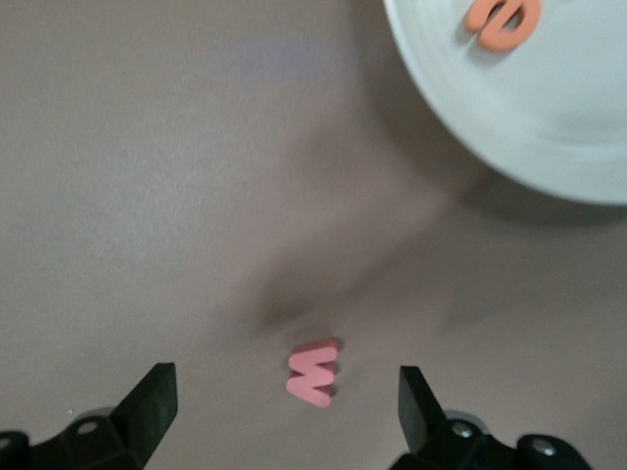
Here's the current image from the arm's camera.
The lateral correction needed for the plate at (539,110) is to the right.
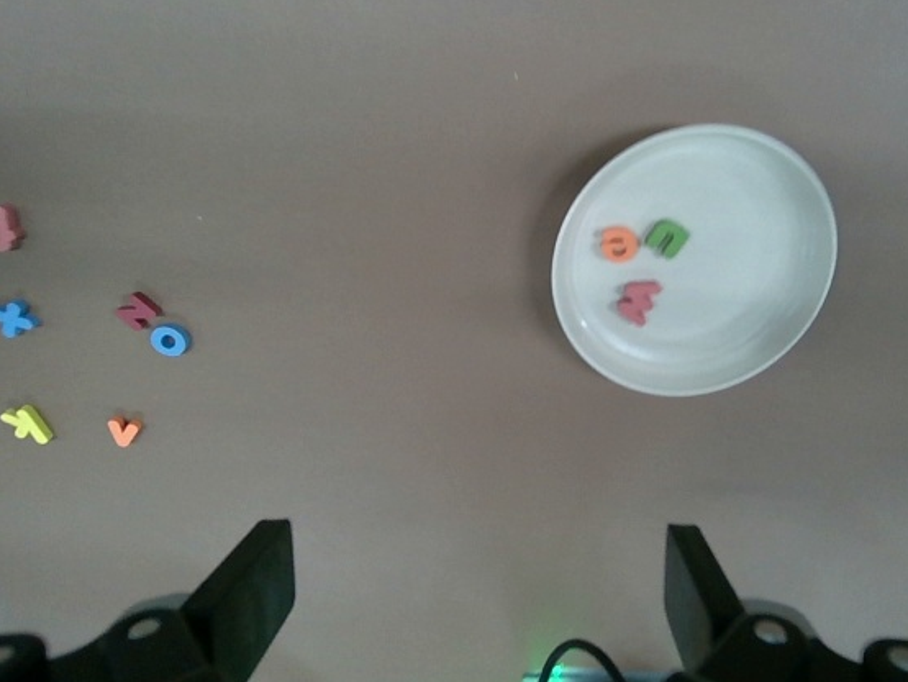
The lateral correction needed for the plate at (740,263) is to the right.
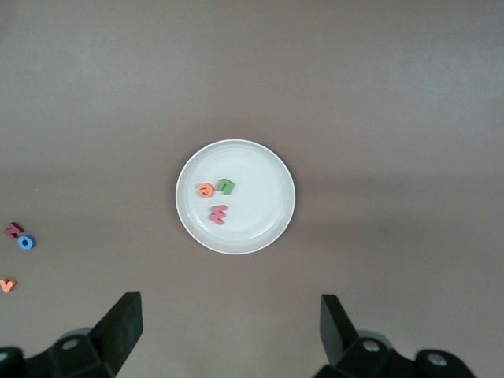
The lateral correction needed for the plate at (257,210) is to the right.
